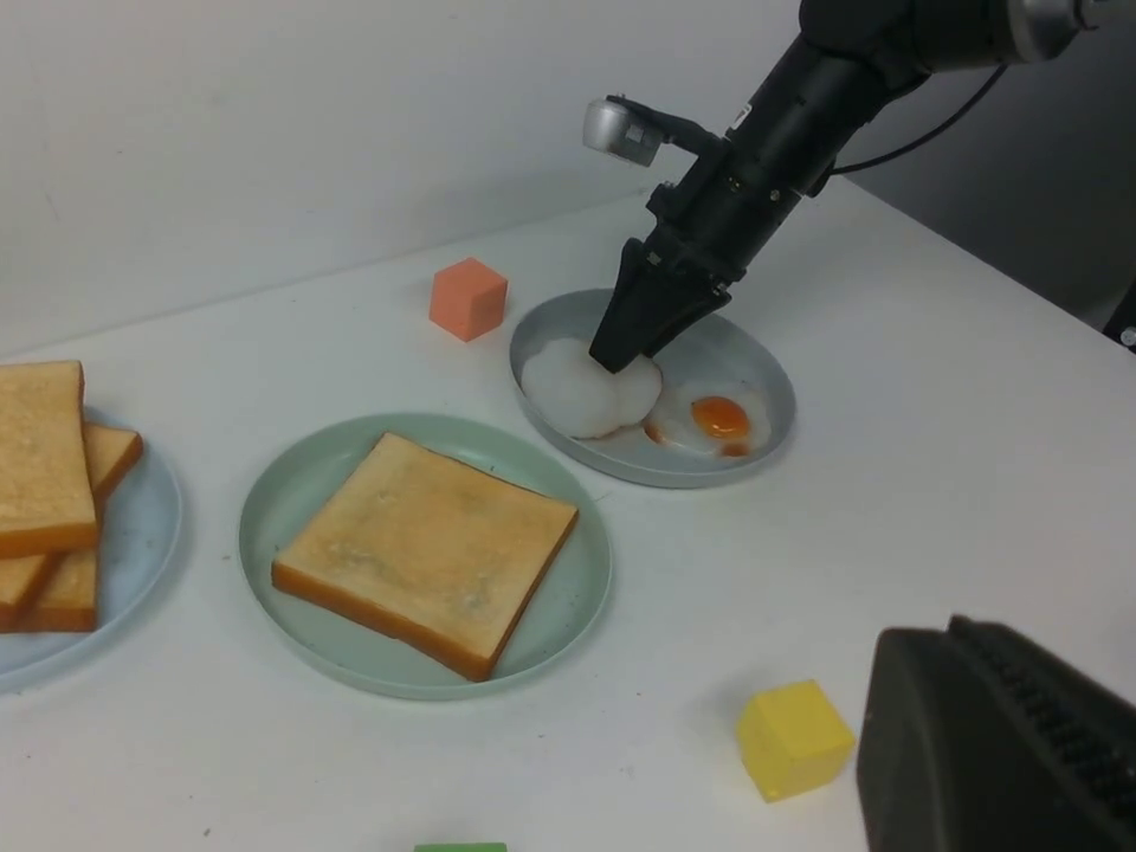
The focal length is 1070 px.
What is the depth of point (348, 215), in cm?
71.6
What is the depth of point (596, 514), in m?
0.590
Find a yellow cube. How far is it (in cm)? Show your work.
Position in the image: (792, 738)
Endpoints: (771, 689), (815, 788)
Apparent span = sqrt((815 - 771)^2 + (788 - 689)^2) = 108 px
Real span: about 4.9 cm
Depth = focal length * real span / apparent span = 1070 * 4.9 / 108 = 48.5 cm
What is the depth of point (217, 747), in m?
0.461
